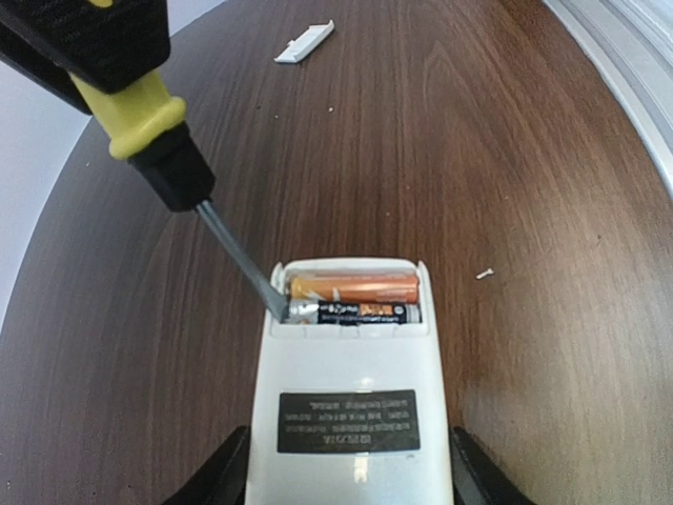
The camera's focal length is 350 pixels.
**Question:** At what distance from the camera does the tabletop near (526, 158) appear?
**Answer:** around 0.133 m

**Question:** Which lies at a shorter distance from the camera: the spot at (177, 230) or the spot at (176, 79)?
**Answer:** the spot at (177, 230)

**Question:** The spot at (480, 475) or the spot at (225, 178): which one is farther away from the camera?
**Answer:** the spot at (225, 178)

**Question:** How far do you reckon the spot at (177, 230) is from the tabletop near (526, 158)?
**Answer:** around 0.203 m

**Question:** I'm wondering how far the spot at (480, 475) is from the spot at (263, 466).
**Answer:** around 0.053 m

